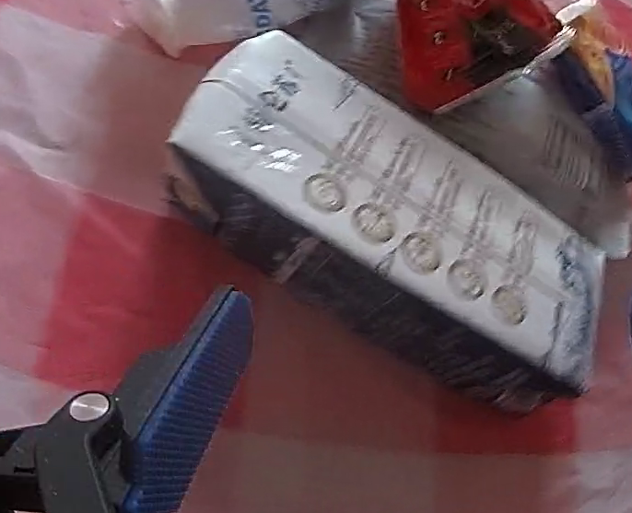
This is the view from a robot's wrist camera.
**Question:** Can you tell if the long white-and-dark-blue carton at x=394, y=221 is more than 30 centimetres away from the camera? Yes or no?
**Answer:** No

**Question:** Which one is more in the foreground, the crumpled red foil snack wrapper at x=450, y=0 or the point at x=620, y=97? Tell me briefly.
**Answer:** The crumpled red foil snack wrapper is in front.

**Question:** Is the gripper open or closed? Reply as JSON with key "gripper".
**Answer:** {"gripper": "open"}

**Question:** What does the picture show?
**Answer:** A long white and dark carton lies on a red-and-white checked cloth near some crumpled wrappers, with a blue and black gripper finger at the lower left.

